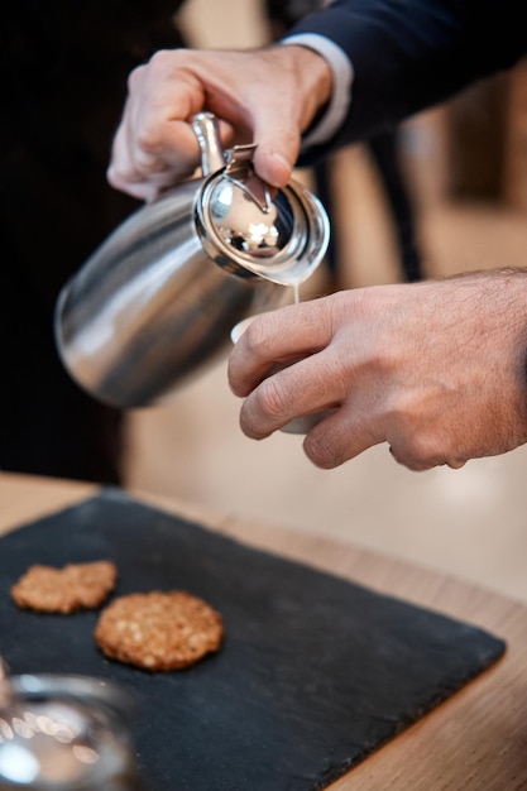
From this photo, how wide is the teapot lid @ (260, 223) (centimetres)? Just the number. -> 6.3
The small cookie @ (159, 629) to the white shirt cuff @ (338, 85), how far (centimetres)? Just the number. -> 30.0
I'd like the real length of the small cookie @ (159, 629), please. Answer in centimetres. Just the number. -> 6.0
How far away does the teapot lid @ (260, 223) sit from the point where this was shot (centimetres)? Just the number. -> 73.9
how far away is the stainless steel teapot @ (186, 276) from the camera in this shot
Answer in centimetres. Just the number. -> 76.3
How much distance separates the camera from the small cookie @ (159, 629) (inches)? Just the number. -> 30.9
